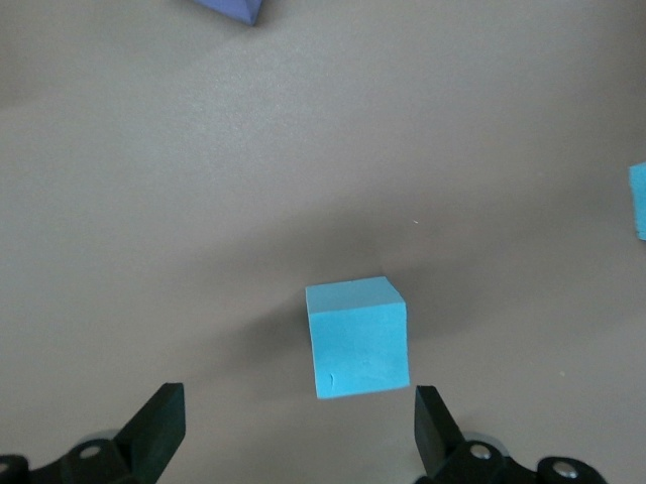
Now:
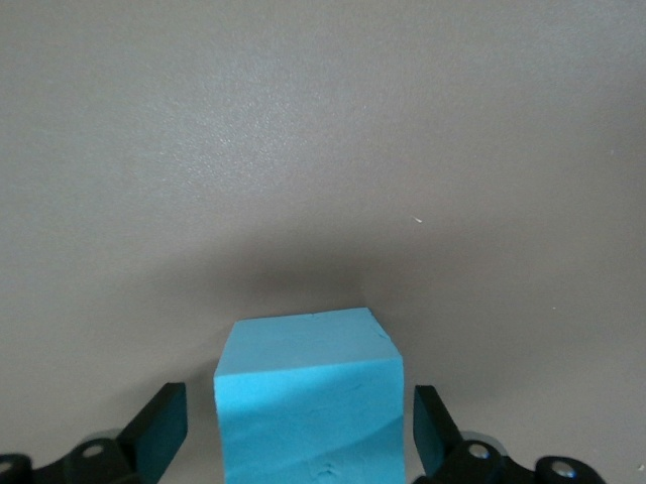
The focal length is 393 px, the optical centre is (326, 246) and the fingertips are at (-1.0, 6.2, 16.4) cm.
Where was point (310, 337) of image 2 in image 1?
[354, 294]
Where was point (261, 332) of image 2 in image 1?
[324, 292]
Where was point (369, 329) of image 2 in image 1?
[387, 288]
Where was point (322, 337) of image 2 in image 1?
[361, 294]
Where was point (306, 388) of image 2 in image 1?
[356, 320]
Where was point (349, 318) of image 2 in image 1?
[375, 282]
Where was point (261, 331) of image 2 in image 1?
[324, 292]
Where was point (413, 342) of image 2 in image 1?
[412, 296]
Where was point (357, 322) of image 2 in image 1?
[380, 284]
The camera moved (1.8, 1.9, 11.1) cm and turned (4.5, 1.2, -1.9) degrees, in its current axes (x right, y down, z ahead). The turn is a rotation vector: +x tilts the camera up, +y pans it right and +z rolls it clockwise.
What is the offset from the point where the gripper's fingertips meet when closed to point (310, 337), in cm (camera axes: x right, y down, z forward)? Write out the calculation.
Same point in image 1: (354, 294)
Lens distortion: small
With the camera's turn undone = (354, 294) rotated by (-4.5, -1.2, 1.9) degrees = (344, 326)
Parallax in x = 344 - 310 = 34 px
Pixels from centre = 344 - 326 = 18 px
Depth = (focal length × move right - pixels from centre × move ahead) / parallax = (393 × 1.8 - 18 × 11.1) / 34 = (707.4 - 199.8) / 34 = 507.6 / 34 = 14.9 cm
Right of the camera = (x - centre x) × depth / focal length = (310 - 326) × 14.9 / 393 = -0.6 cm
Down from the camera = (y - centre y) × depth / focal length = (337 - 246) × 14.9 / 393 = 3.5 cm
From the fingertips = (right, down, depth) - fingertips = (-0.6, 3.5, 14.9) - (-1.0, 6.2, 16.4) = (0.4, -2.7, -1.5) cm
Between the fingers? no
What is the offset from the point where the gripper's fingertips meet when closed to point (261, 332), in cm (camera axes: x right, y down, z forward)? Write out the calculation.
Same point in image 1: (324, 292)
Lens distortion: small
With the camera's turn undone = (324, 292) rotated by (-4.5, -1.2, 1.9) degrees = (314, 323)
Parallax in x = 314 - 261 = 53 px
Pixels from centre = 314 - 326 = -12 px
Depth = (focal length × move right - pixels from centre × move ahead) / parallax = (393 × 1.8 - (-12) × 11.1) / 53 = (707.4 - (-133.2)) / 53 = 840.6 / 53 = 15.9 cm
Right of the camera = (x - centre x) × depth / focal length = (261 - 326) × 15.9 / 393 = -2.6 cm
Down from the camera = (y - centre y) × depth / focal length = (332 - 246) × 15.9 / 393 = 3.5 cm
From the fingertips = (right, down, depth) - fingertips = (-2.6, 3.5, 15.9) - (-1.0, 6.2, 16.4) = (-1.6, -2.7, -0.5) cm
Between the fingers? no
